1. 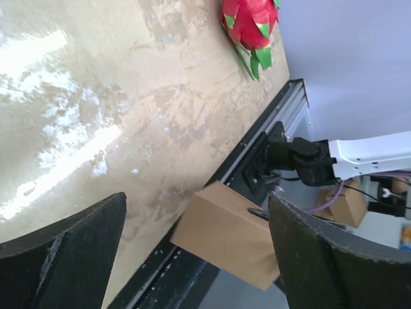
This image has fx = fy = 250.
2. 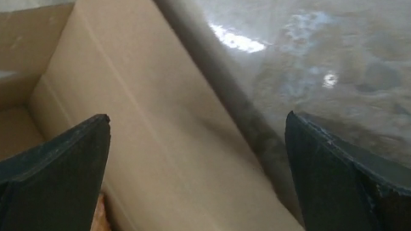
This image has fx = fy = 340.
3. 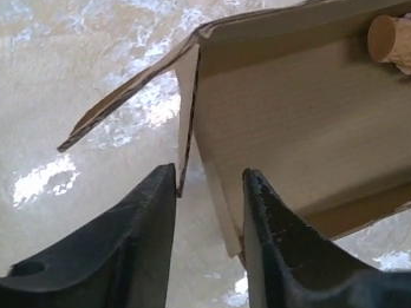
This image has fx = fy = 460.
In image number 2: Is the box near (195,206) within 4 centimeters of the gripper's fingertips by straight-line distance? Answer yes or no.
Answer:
no
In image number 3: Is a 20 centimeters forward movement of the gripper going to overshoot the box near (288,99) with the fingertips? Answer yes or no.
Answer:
yes
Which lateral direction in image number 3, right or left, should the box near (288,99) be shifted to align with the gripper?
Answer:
left
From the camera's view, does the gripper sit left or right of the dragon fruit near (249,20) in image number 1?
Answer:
left
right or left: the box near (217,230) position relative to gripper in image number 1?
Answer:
right
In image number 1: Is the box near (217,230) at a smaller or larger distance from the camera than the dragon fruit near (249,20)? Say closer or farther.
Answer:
closer
